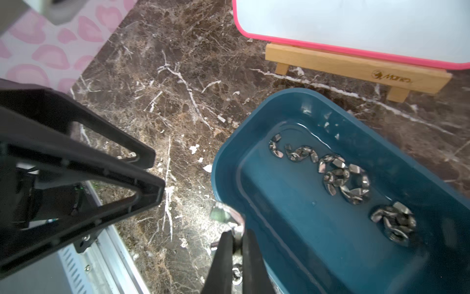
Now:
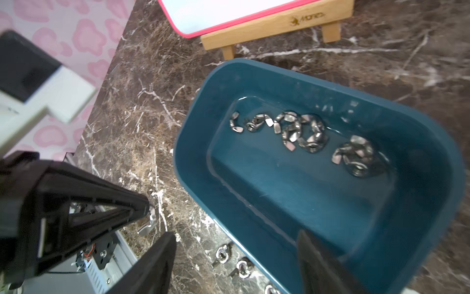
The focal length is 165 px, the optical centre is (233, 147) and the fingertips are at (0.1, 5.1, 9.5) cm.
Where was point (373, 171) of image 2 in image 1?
[408, 240]
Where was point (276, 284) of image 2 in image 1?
out of view
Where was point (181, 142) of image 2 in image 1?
[225, 152]
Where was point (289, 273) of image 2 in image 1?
out of view
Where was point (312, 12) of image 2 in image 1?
[401, 75]
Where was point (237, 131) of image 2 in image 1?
[277, 155]
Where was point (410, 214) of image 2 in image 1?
out of view
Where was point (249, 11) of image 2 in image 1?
[330, 41]
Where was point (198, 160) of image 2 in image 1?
[230, 172]
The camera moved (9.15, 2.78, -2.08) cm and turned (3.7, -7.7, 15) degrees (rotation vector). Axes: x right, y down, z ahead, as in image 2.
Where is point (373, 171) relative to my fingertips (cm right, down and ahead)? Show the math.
Same point in image 1: (408, 240)
Lens distortion: small
Without the rotation = (408, 240) rotated by (-3.7, 7.7, -15) degrees = (497, 210)
Parallax in x = 497 - 373 = 124 px
Pixels from centre = 497 - 233 = 264 px
Depth = (focal length × move right - pixels from centre × move ahead) / parallax = (165 × 9.15 - 264 × (-2.08)) / 124 = (1509.75 - (-549.12)) / 124 = 2058.87 / 124 = 16.6 cm
Right of the camera ≈ 14.2 cm
Down from the camera ≈ 2.2 cm
Offset = (right, down, depth) - fingertips = (14.2, 2.2, 16.6) - (0.1, 5.1, 9.5) = (14.1, -2.9, 7.1) cm
Between the fingers? no
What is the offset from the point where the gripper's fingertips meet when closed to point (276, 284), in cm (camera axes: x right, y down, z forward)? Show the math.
Same point in image 1: out of view, so can't triangulate
Depth by eye ≈ 13.6 cm
Right of the camera ≈ 3.6 cm
Down from the camera ≈ 10.5 cm
Offset = (right, down, depth) - fingertips = (3.6, 10.5, 13.6) - (0.1, 5.1, 9.5) = (3.5, 5.4, 4.1) cm
Between the fingers? no
